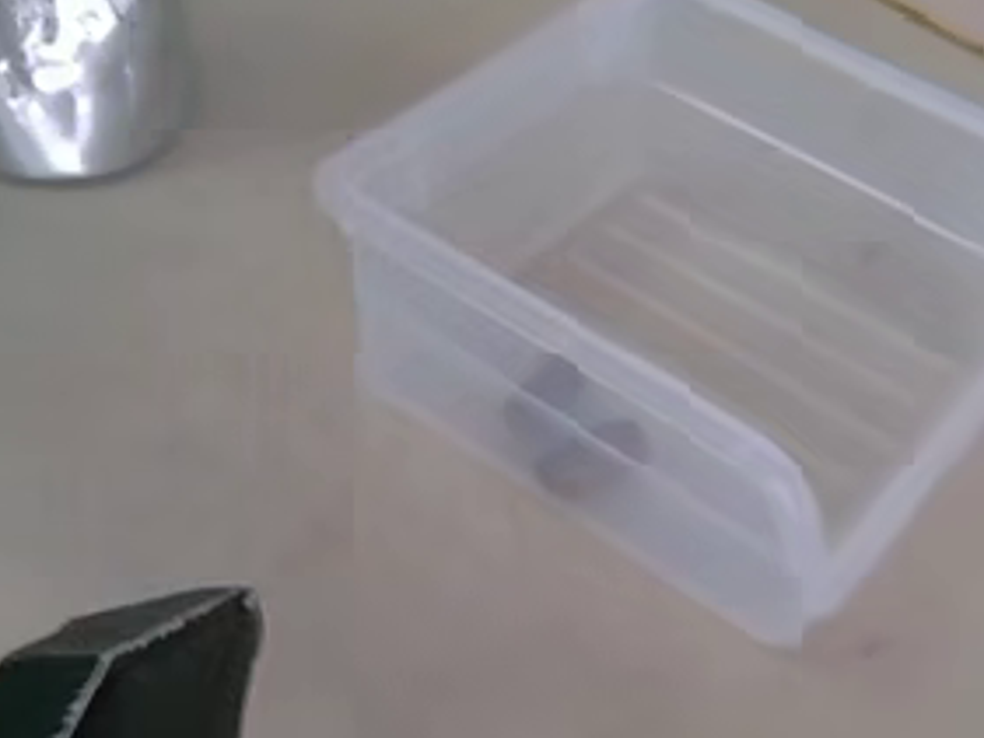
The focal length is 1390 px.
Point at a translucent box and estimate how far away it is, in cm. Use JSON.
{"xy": [698, 267], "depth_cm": 28.9}
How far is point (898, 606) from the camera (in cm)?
24.6
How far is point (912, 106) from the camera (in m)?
0.268
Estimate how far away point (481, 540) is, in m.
0.247
